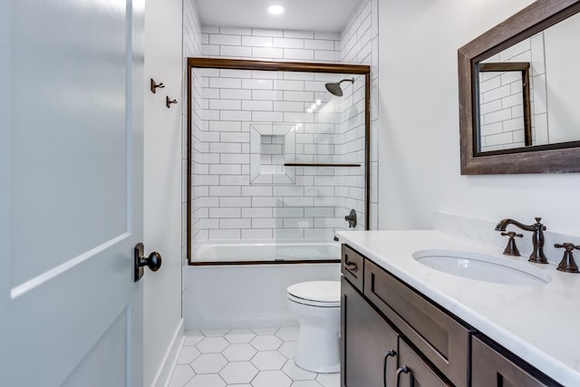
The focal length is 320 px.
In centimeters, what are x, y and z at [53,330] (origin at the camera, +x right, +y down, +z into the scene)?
(-37, 22, 51)

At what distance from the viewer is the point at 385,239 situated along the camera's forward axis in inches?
55.5

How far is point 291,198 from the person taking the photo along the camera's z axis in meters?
2.85

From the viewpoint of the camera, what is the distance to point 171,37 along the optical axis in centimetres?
196

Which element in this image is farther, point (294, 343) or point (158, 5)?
point (294, 343)

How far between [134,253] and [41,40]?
1.83 ft

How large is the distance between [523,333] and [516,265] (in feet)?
1.99

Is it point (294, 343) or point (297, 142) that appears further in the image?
point (297, 142)

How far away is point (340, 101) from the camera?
2809 millimetres

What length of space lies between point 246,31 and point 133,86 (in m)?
2.83

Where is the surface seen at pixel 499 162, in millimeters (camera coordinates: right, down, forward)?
(827, -121, 1266)

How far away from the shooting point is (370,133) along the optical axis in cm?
257

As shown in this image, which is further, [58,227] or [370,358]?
[370,358]

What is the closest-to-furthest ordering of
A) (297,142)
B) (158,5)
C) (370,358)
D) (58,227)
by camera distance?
1. (58,227)
2. (370,358)
3. (158,5)
4. (297,142)

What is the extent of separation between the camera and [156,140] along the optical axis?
1.61m

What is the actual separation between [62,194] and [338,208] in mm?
2448

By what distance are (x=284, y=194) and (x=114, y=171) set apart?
7.15 feet

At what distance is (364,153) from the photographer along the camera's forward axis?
103 inches

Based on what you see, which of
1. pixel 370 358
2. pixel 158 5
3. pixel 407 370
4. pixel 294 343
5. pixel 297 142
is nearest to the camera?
pixel 407 370

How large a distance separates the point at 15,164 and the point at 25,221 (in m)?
0.08

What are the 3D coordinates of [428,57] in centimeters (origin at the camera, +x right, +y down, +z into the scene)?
(77, -76, 179)

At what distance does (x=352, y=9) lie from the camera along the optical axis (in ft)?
9.53

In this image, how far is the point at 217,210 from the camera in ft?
10.8
